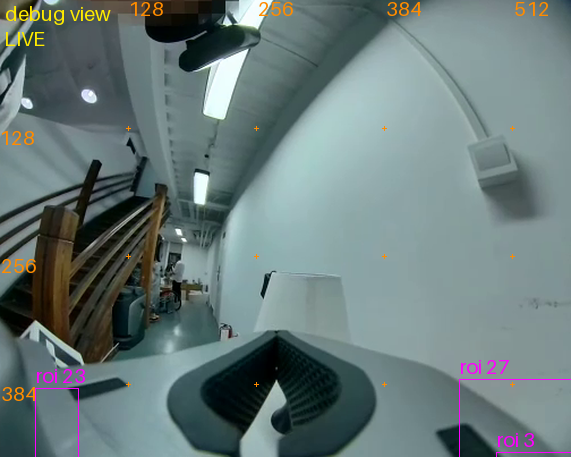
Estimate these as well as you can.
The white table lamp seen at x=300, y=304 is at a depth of 0.25 metres.
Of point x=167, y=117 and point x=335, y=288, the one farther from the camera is point x=167, y=117.
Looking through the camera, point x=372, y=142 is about 0.53 metres away.
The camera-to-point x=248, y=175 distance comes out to 2.25 metres.
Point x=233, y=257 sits 2.13 metres from the camera.
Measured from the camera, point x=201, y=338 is 1.95 metres away.
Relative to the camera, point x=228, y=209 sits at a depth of 3.35 metres.
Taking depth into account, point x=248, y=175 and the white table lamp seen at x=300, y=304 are 2.23 metres apart.
